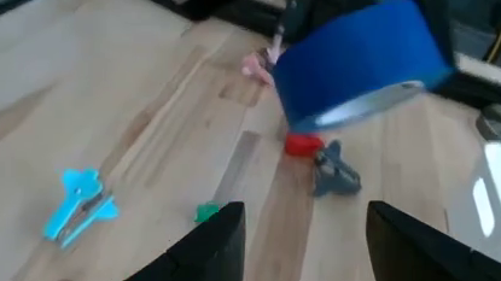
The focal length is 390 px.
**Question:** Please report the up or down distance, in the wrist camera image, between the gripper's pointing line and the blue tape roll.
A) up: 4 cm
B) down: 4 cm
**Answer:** A)

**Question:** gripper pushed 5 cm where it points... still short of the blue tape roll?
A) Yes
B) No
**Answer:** B)

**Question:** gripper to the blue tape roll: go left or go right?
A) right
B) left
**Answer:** A)

